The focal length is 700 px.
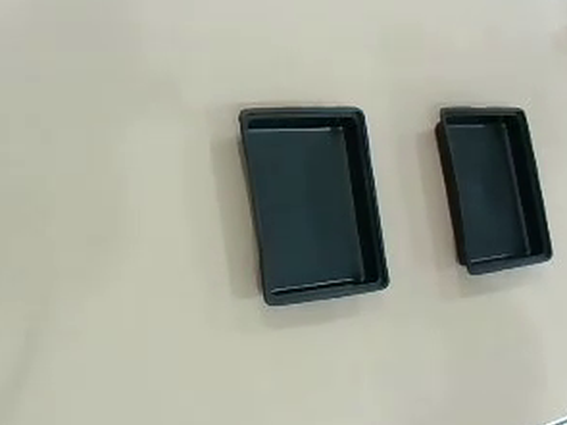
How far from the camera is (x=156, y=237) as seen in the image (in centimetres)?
62.7

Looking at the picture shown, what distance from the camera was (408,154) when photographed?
2.521 ft

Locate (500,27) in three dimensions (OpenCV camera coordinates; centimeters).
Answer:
(28.8, -24.8, 87.1)

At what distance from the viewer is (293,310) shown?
67.6cm

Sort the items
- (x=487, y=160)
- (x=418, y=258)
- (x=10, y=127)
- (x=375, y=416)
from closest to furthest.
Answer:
(x=10, y=127), (x=375, y=416), (x=418, y=258), (x=487, y=160)

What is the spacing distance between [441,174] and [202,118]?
28.8 centimetres

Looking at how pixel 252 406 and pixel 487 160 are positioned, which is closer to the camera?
pixel 252 406

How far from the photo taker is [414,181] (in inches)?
30.12

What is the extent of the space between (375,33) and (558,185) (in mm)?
320

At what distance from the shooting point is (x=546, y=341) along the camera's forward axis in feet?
2.694

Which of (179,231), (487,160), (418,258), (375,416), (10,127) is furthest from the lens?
(487,160)

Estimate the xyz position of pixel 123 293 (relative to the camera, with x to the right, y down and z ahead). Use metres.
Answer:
(-0.143, 0.071, 0.606)

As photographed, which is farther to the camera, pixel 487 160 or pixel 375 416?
pixel 487 160

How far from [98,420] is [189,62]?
0.351 m

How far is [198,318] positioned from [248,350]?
59mm

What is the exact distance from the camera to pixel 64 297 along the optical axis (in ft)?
1.910

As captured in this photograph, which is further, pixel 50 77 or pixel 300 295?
pixel 300 295

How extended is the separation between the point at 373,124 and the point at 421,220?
119 mm

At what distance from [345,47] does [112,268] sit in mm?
354

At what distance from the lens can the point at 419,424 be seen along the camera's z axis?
0.721 m

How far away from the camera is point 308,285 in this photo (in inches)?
27.00

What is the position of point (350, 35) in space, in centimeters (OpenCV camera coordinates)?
(7.6, -19.9, 76.0)

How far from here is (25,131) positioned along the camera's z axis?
590mm
